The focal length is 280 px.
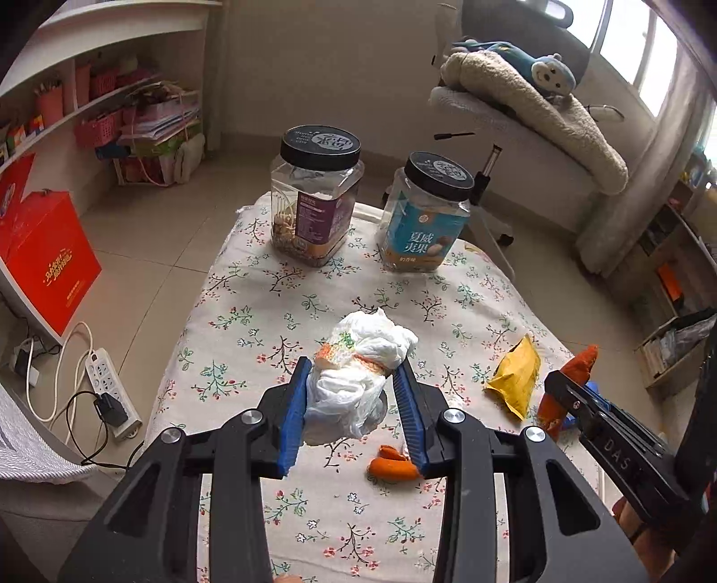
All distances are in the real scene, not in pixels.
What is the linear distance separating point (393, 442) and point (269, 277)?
0.248 meters

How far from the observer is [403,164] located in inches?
45.29

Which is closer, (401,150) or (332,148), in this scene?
(332,148)

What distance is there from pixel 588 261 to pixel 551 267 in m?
0.334

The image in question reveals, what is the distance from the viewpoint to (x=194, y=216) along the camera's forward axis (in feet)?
2.559

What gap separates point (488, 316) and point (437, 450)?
0.367 metres

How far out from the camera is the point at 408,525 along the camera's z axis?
0.199 meters

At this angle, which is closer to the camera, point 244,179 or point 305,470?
point 305,470

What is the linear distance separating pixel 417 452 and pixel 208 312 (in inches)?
11.86

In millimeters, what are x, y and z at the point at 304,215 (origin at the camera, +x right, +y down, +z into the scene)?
(-58, -97, 315)

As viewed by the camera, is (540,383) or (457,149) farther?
(457,149)

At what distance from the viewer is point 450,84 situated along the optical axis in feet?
1.552

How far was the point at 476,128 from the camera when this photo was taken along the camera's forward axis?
464 millimetres

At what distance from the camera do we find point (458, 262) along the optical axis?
17.63 inches

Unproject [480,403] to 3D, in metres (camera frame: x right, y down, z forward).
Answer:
(0.159, 0.133, 0.300)

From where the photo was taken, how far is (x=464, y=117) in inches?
18.03

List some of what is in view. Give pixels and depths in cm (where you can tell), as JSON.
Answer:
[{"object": "tissue wad", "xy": [356, 372], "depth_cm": 10.0}, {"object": "red box", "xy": [45, 260]}, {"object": "small peel scrap", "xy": [392, 464], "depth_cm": 22.1}, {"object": "power strip", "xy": [108, 386]}]

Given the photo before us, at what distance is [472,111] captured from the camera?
0.439 meters
